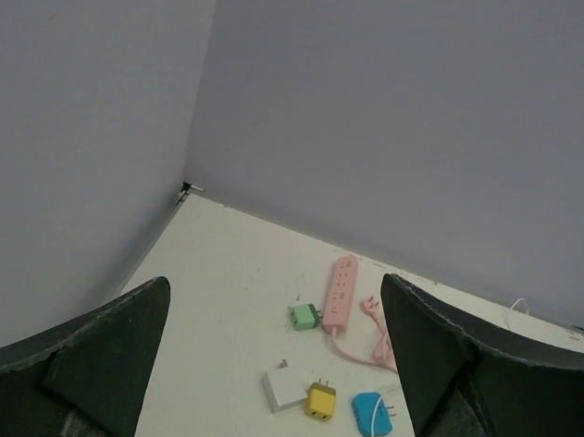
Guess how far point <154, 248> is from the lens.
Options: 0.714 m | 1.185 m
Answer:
0.714 m
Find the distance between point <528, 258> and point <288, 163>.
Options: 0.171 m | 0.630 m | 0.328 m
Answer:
0.630 m
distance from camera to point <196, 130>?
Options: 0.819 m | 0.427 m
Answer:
0.819 m
